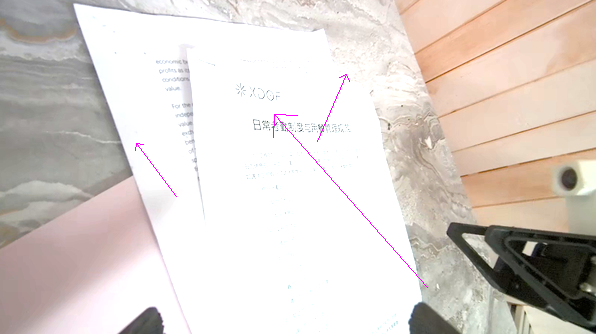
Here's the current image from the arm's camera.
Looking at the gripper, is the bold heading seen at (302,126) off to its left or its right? right
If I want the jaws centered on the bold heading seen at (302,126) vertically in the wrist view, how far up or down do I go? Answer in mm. up: 22
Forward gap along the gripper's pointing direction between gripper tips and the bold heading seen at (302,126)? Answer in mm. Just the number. 160
